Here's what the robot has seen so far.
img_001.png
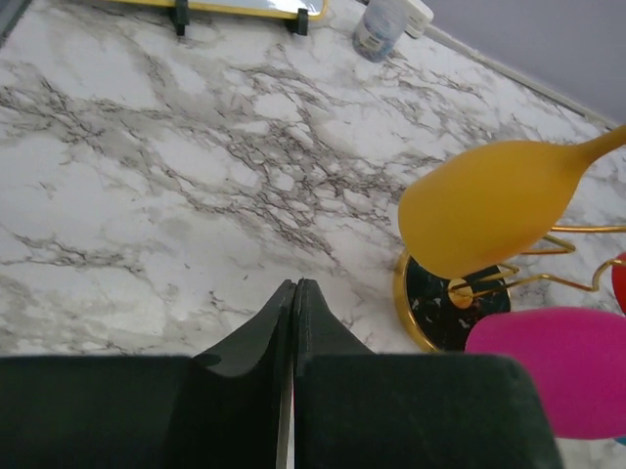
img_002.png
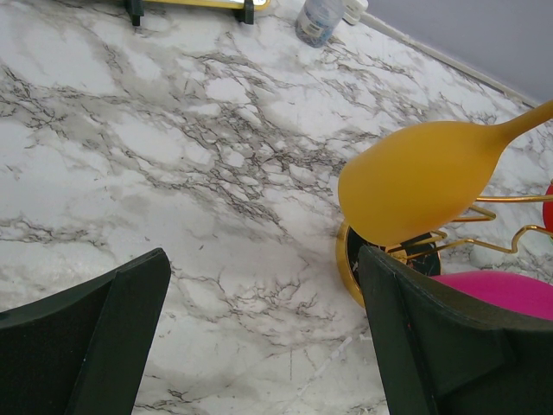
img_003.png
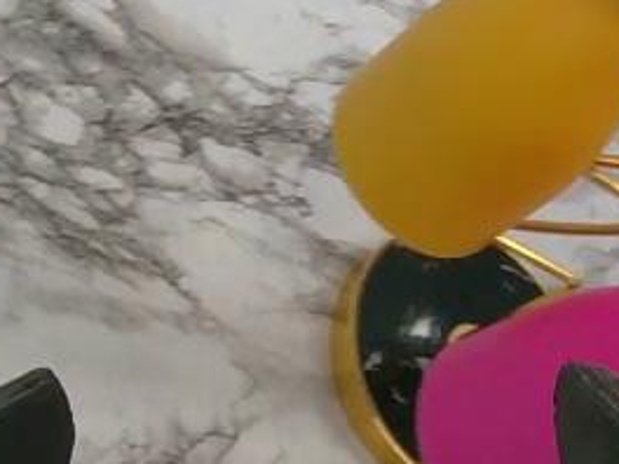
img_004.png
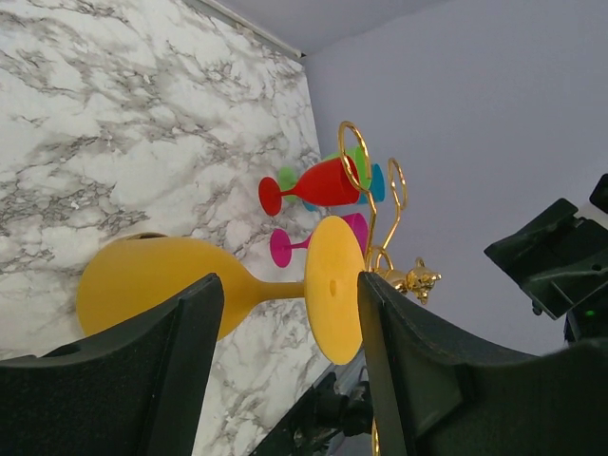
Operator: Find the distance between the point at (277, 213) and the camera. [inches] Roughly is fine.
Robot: Roughly 28 in
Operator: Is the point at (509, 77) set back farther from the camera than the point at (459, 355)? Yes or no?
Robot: Yes
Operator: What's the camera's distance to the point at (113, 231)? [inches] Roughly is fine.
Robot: Roughly 16 in
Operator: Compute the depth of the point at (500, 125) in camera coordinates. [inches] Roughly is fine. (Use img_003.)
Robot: Roughly 11 in
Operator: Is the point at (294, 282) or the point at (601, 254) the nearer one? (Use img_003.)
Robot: The point at (294, 282)
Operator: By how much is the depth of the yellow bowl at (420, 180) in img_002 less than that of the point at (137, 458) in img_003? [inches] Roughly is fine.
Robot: 7 in
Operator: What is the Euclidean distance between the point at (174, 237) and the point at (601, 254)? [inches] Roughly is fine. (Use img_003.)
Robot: Roughly 12 in
